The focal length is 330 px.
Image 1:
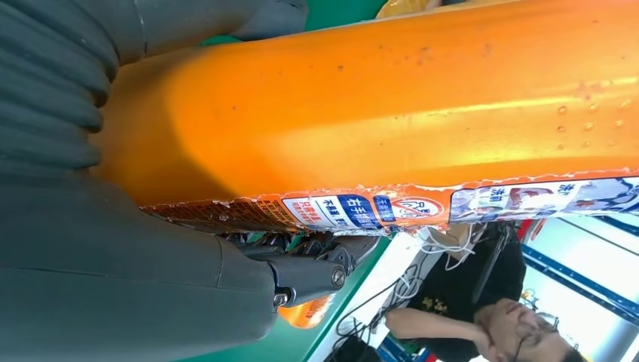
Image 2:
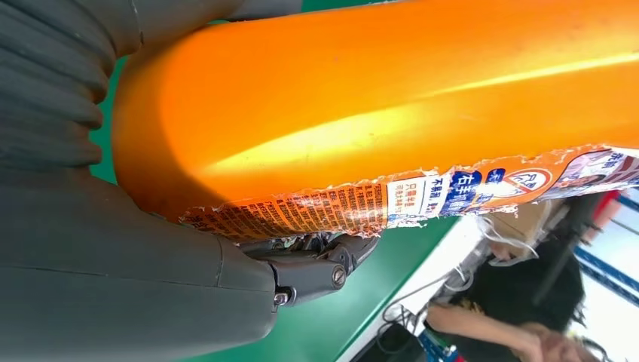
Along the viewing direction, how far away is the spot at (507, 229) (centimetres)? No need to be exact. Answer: Its depth is about 64 centimeters.
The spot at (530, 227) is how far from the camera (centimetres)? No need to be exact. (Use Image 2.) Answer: Somewhere near 61 centimeters.
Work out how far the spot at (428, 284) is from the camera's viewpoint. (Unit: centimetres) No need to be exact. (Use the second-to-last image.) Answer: Close to 92 centimeters.
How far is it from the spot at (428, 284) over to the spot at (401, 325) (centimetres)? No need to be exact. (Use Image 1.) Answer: It comes to 15 centimeters.
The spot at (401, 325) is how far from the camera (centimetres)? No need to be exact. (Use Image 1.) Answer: 84 centimeters, roughly.
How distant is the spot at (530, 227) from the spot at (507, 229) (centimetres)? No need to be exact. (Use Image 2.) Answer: That's roughly 4 centimeters.
